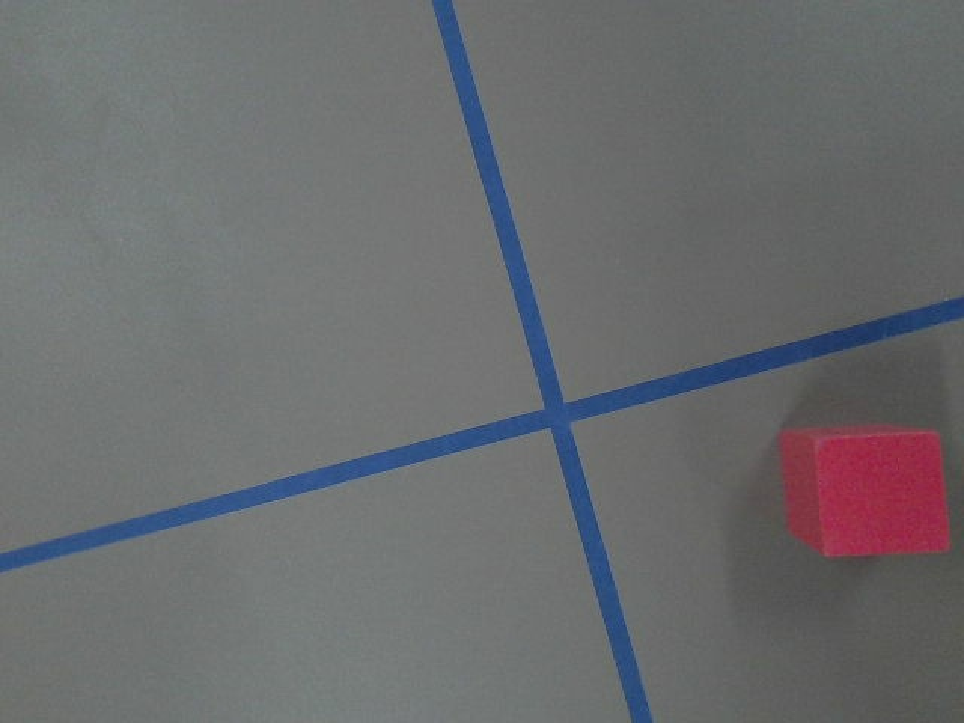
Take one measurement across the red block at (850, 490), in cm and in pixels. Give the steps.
Physical size ≈ 6.5 cm
Opposite edges: (786, 494), (943, 486)
Apparent size = √((943 - 786)² + (494 - 486)²) = 157 px
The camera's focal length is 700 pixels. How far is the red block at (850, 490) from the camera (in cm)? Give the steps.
Distance from the camera = focal length × physical size / apparent size = 700 × 6.5 / 157 = 29.0 cm
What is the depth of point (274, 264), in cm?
37.0
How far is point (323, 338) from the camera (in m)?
0.367
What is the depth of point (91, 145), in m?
0.383
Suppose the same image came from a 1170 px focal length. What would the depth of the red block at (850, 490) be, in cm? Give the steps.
Distance from the camera = focal length × physical size / apparent size = 1170 × 6.5 / 157 = 48.4 cm
